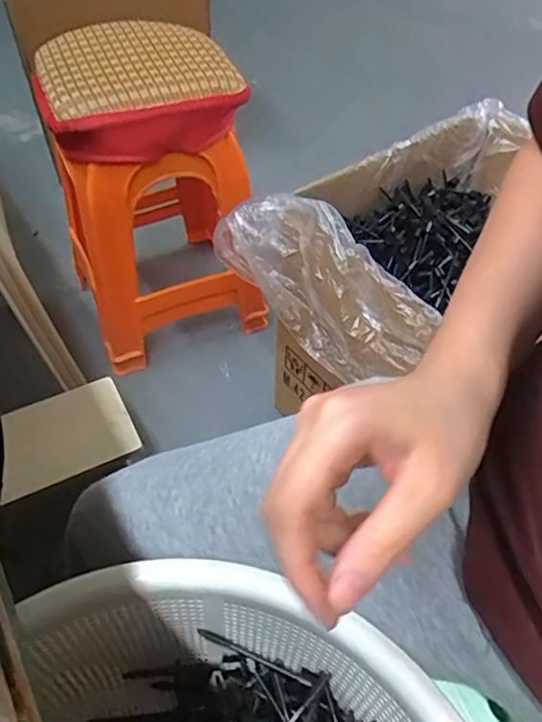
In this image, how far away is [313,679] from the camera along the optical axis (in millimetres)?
371

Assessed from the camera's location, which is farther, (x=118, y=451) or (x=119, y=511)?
(x=118, y=451)

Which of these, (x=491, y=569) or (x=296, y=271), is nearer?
(x=491, y=569)

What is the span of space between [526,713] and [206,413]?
0.883 m

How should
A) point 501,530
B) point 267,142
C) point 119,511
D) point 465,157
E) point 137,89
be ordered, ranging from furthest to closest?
point 267,142, point 465,157, point 137,89, point 119,511, point 501,530

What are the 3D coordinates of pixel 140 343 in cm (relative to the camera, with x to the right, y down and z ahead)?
(-25.5, -3.4, 111.6)

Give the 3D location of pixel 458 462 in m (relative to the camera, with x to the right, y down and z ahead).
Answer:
(0.074, 0.040, 0.227)

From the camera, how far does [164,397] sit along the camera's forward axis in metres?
1.105

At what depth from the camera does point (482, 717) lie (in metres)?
0.363

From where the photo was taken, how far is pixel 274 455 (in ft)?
1.236

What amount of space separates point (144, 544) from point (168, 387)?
2.381 feet

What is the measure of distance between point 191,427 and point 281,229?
0.525m

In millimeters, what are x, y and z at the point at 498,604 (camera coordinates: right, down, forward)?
(113, 121, 284)

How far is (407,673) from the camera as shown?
1.065 feet

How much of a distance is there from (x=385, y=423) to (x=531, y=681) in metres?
0.159

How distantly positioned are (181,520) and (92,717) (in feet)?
0.512

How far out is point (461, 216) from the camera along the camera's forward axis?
83.7 centimetres

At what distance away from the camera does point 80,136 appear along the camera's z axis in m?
0.830

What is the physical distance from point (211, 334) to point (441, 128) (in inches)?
23.00

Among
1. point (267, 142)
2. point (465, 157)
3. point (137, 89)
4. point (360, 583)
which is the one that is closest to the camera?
point (360, 583)

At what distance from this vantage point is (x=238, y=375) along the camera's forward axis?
115.4 cm

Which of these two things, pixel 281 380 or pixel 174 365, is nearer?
pixel 281 380

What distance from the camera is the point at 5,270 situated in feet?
2.880
